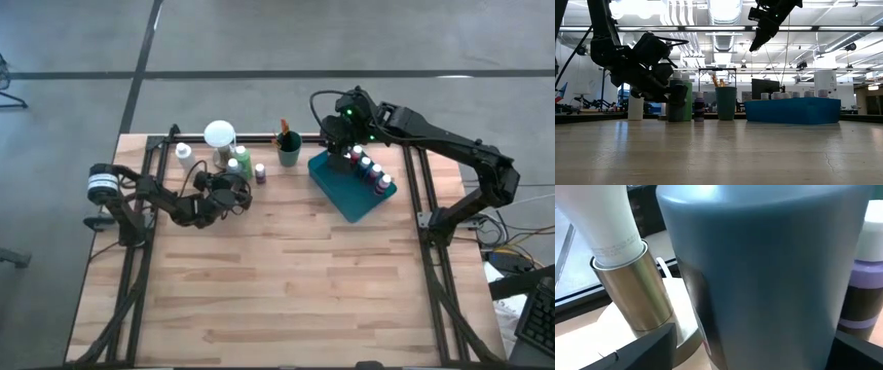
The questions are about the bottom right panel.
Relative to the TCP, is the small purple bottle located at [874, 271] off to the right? Yes
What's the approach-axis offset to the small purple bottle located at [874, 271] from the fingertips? 13 millimeters
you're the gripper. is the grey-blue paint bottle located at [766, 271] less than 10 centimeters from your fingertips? Yes
